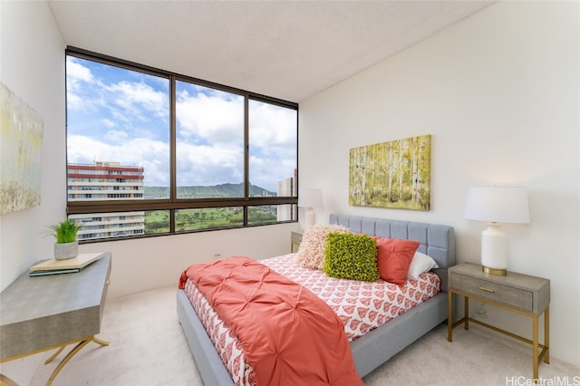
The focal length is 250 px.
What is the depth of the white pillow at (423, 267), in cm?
231.2
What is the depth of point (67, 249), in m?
1.819
